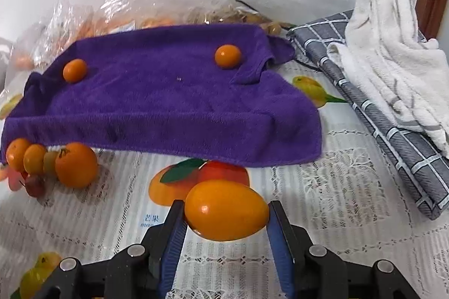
Query: The white cloth @ (403, 75) is where the orange egg-shaped fruit @ (221, 210) needs to go. Does it have to move closer to the camera or farther from the camera?
Result: Farther.
Query: Is the width of the small orange @ (227, 56) shorter than 0.07 m?
Result: Yes.
Query: In the camera's frame, what displacement brings the small orange @ (227, 56) to where the white cloth @ (403, 75) is? Give left/right, up/down and forward/back. I need it in m.
Result: Right 0.188 m; down 0.035 m; back 0.086 m.
